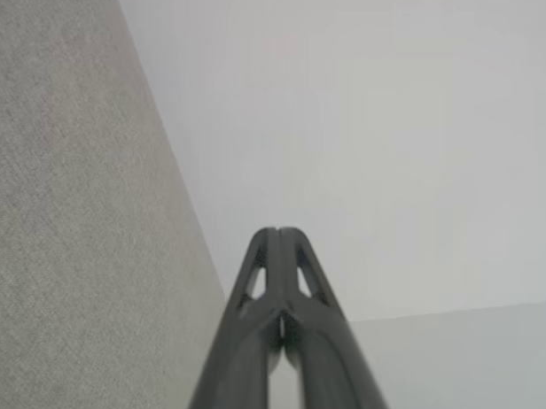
distance camera to the point at x=206, y=311 (cm): 47.4
line length the point at x=59, y=11 to the point at x=100, y=137 (cm): 8.4
the point at x=533, y=74 distance from viewpoint (cm): 50.1
